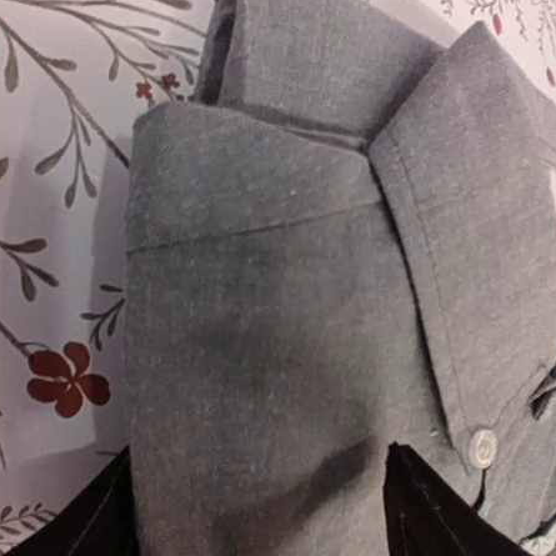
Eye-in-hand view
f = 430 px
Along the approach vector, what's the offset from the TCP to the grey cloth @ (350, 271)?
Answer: About 25 millimeters along the axis.
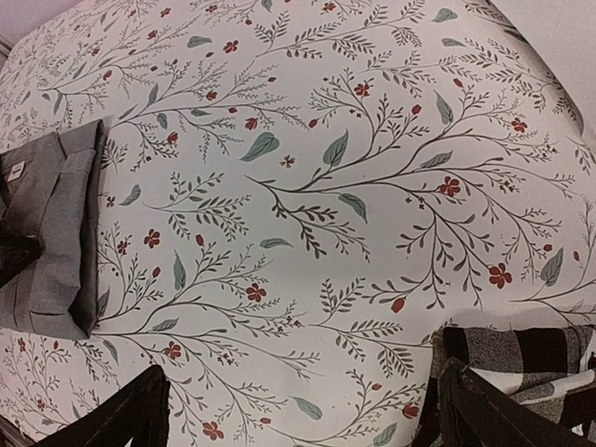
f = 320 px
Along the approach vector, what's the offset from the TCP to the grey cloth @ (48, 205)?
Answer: About 191 millimeters along the axis.
